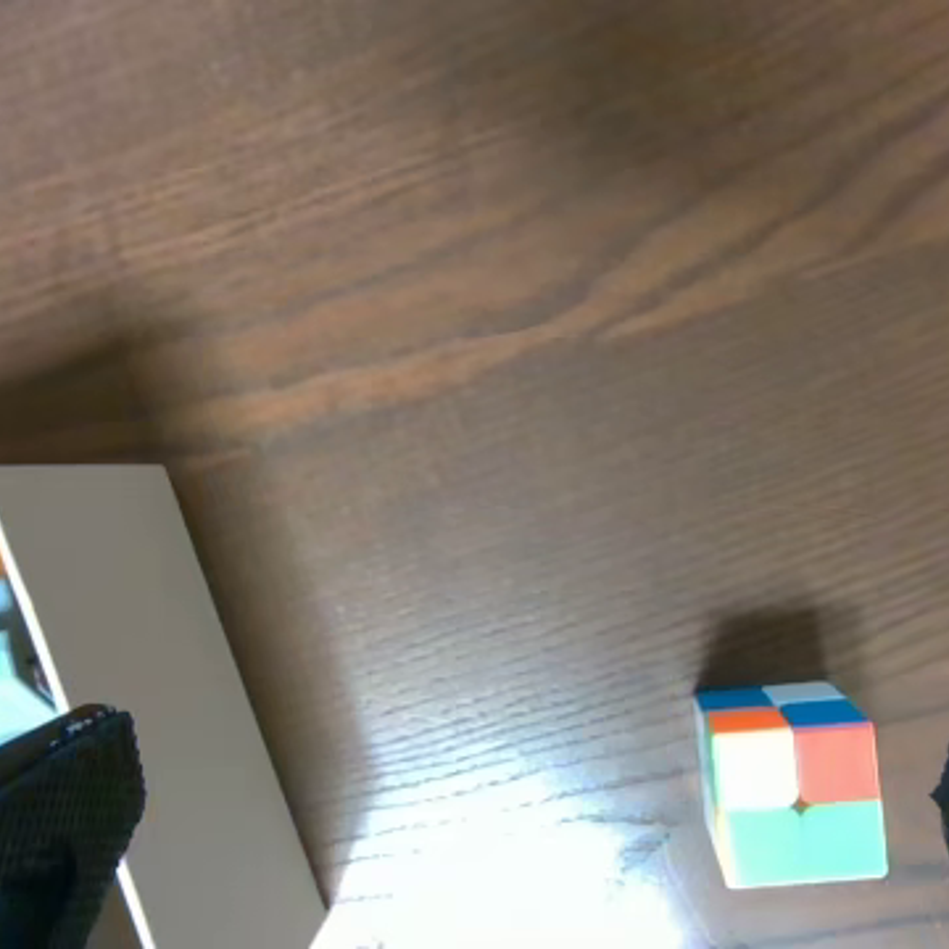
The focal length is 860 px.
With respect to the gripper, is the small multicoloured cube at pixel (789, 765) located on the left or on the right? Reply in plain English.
To bring the tool in line with the small multicoloured cube at pixel (789, 765), nudge it right.
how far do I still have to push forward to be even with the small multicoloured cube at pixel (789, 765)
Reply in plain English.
Counting only the direction the gripper points, the small multicoloured cube at pixel (789, 765) is ahead of the jaw tips by 13.1 cm.
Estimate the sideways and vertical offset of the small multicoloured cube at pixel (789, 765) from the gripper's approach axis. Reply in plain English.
Aligning the claw with the small multicoloured cube at pixel (789, 765) in the tool frame takes 7.9 cm right and 12.2 cm down.
